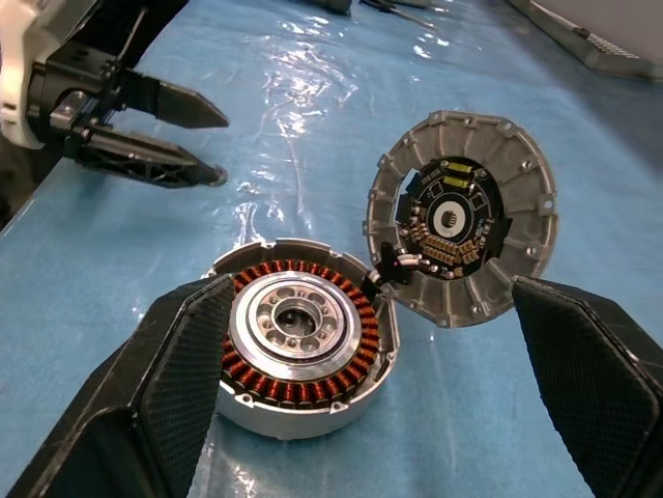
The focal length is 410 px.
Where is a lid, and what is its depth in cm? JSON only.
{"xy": [470, 223], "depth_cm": 17.3}
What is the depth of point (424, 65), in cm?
55.0
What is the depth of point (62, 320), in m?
0.202
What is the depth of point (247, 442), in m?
0.175
